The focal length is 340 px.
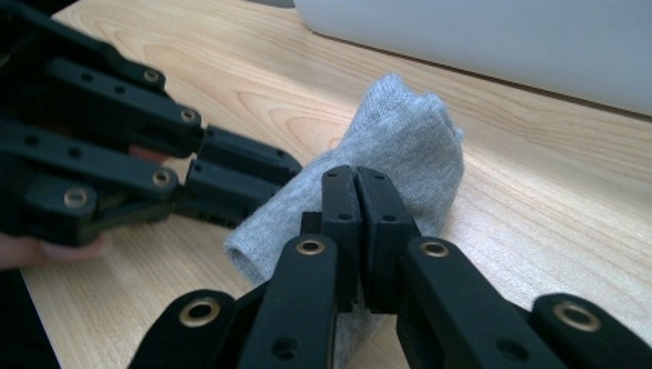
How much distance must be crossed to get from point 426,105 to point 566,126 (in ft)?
0.29

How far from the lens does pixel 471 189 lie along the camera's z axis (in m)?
0.13

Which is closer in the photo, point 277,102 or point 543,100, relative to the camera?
point 543,100

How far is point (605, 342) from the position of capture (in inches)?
1.96

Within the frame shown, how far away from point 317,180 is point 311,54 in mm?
140

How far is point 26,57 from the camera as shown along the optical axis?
0.10 metres

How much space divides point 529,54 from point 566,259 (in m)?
0.09

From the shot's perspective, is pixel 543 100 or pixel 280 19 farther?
pixel 280 19

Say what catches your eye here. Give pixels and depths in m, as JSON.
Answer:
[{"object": "cloth", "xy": [399, 145], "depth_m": 0.090}]

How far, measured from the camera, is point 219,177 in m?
0.12

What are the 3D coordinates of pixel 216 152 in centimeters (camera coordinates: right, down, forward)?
(-3.9, -1.1, 11.8)

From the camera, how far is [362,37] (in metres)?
0.19

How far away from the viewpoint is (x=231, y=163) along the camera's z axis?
116 mm

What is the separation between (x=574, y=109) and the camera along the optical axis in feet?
0.46

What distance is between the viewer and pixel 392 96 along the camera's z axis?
90 millimetres

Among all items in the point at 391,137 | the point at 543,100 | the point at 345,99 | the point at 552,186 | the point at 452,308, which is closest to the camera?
the point at 452,308

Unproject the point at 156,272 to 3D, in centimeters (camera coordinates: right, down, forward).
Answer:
(-7.0, 3.7, 13.8)

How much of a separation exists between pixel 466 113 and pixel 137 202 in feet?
0.45
